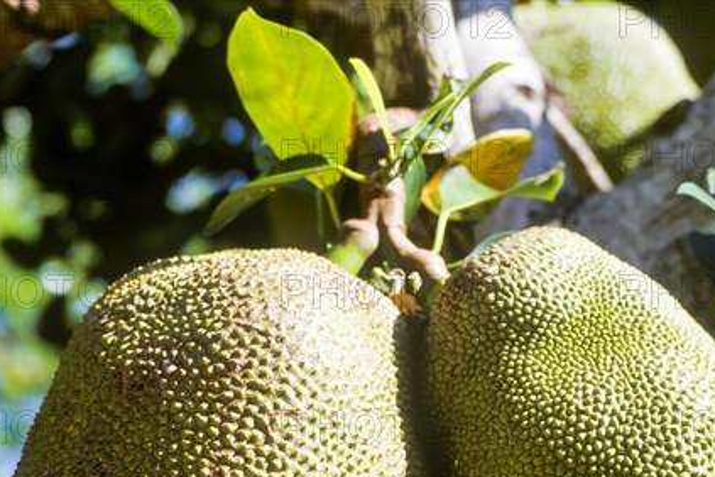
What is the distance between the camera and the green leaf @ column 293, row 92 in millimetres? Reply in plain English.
The distance from the camera to the green leaf @ column 293, row 92 comes out to 1263mm.
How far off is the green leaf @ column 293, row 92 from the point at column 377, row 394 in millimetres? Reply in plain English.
Measured in 3D, the distance from the point at column 377, row 394 to the green leaf @ column 293, row 92 is 234mm.
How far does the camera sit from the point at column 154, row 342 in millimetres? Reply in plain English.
The point at column 154, row 342 is at a depth of 1134mm.
